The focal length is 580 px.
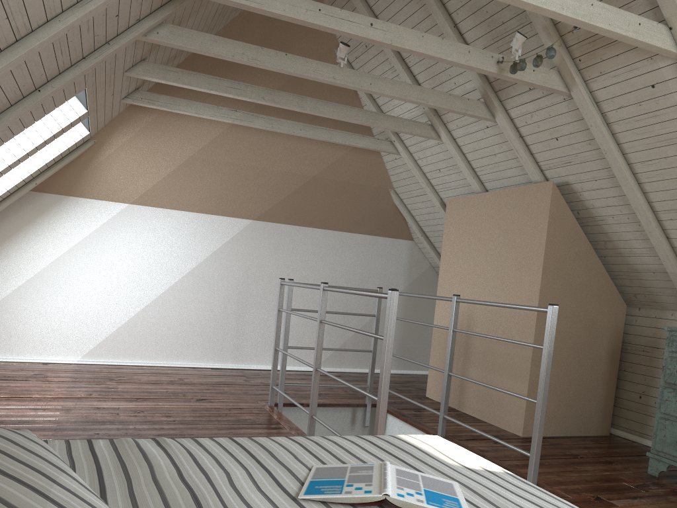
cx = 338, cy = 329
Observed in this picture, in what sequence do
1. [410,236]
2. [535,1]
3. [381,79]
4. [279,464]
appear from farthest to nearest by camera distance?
[410,236] → [381,79] → [535,1] → [279,464]

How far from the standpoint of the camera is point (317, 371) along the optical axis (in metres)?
3.02

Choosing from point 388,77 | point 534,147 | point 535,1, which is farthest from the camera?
point 388,77

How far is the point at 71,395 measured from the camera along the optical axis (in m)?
3.52

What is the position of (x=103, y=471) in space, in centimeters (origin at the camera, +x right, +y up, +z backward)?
(-42, -25, -104)

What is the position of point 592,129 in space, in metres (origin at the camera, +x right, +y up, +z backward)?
(1.29, 1.02, -2.96)

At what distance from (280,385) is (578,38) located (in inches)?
100

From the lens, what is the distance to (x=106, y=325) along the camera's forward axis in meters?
4.67

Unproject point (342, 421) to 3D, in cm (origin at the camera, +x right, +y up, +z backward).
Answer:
(3, -69, -441)

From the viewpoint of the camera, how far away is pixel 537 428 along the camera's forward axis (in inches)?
103

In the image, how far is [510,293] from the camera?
12.2 feet

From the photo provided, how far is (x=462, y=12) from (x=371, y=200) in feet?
7.11

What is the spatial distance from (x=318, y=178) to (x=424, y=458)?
393 cm

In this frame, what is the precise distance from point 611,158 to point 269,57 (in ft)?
5.99

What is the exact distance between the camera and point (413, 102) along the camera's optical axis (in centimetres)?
327

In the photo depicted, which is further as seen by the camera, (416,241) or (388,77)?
(416,241)

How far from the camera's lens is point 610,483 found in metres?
2.76

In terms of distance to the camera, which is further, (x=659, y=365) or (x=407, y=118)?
(x=407, y=118)

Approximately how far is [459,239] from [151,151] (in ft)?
7.90

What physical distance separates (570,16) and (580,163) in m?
1.25

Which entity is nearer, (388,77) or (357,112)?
(357,112)

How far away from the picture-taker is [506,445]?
111 inches

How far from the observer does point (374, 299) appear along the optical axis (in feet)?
18.1
